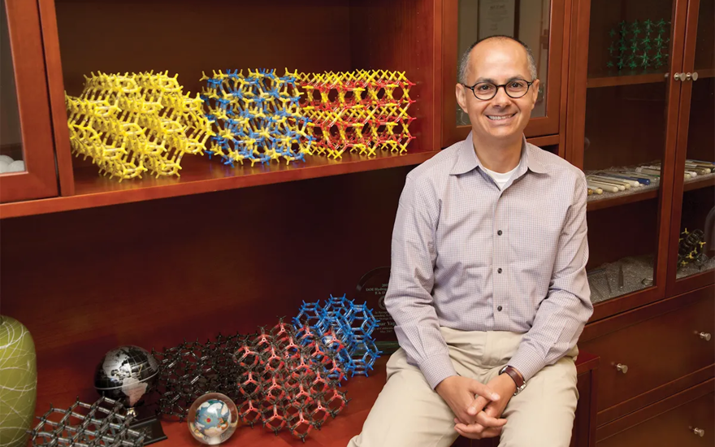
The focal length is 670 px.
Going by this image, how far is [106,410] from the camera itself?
1.39m

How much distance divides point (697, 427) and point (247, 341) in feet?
5.80

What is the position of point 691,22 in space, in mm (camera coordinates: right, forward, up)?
(1015, 2051, 612)

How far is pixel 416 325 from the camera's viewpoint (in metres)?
1.55

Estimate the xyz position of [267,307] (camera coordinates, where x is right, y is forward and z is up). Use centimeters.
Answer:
(-25, 191, -24)

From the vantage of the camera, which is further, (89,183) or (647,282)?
(647,282)

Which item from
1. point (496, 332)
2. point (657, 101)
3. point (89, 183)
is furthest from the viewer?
point (657, 101)

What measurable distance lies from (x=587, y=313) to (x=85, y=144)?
1199 mm

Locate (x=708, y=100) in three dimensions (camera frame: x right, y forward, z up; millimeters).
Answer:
(1142, 2191, 400)

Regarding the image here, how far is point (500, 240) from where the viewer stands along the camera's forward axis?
1.58m

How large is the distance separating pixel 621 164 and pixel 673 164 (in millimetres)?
169

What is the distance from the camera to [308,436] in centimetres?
152

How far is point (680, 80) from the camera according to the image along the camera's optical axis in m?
2.08

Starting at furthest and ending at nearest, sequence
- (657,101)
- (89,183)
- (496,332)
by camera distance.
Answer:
(657,101) > (496,332) > (89,183)

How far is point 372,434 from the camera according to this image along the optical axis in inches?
55.9

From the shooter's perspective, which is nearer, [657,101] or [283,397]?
[283,397]

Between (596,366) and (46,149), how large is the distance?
139cm

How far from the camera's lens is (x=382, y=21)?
70.5 inches

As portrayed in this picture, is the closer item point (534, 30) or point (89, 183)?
point (89, 183)

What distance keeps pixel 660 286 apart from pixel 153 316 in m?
1.60

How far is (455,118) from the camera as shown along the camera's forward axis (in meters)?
1.72

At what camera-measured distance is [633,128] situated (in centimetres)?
210

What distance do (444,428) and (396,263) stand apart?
390 millimetres
